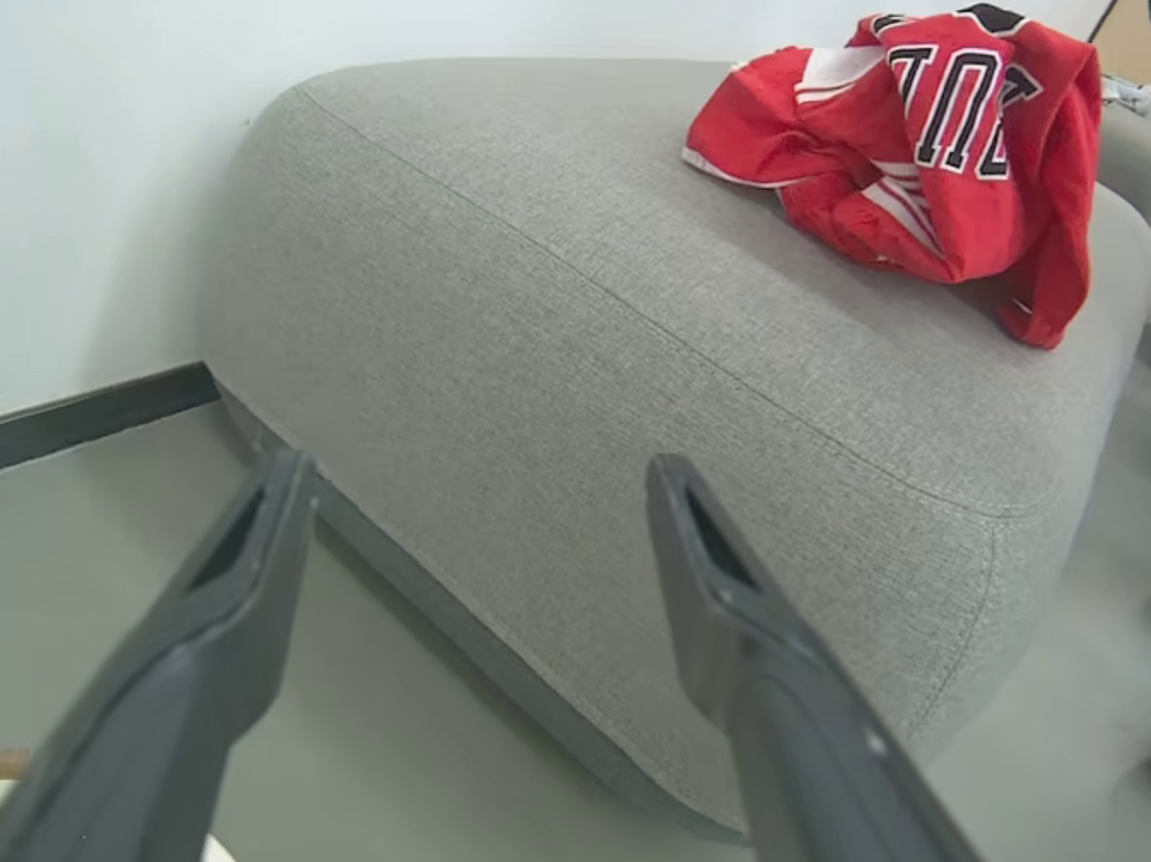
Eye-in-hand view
The camera's distance to the light grey upholstered seat comes out to 42 centimetres.
Along the camera's viewing axis, the red numbered fabric clothing is 40 centimetres out.
The span of the red numbered fabric clothing along its longest direction is 19 centimetres.
